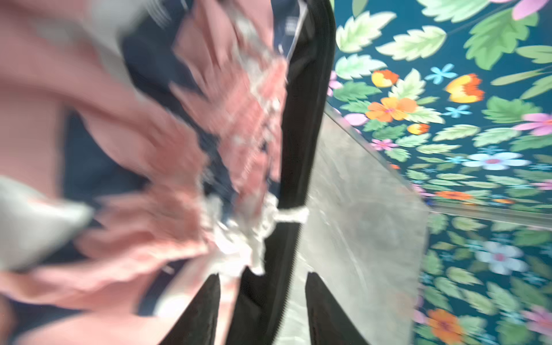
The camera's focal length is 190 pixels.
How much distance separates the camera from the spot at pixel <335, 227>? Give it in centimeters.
39.2 centimeters
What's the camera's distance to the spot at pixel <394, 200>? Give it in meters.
0.538 meters
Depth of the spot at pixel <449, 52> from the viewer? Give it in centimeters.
24.3 centimeters
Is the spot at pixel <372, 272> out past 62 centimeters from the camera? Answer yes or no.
no
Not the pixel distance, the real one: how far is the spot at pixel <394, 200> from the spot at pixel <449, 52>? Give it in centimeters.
38.5 centimeters
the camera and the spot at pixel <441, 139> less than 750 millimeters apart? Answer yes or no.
yes
